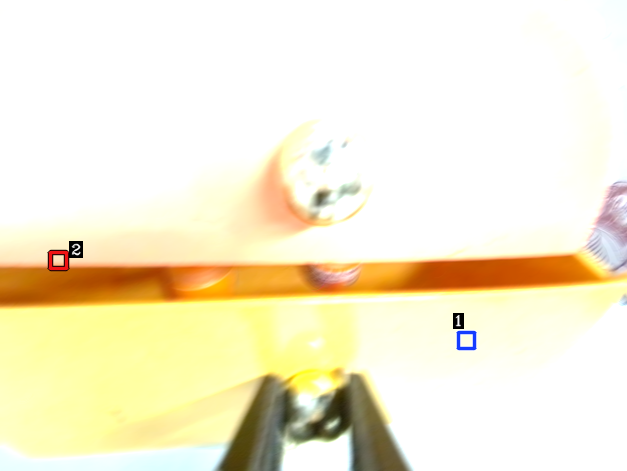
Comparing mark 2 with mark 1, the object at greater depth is mark 1.
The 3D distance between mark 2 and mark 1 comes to 124 mm.
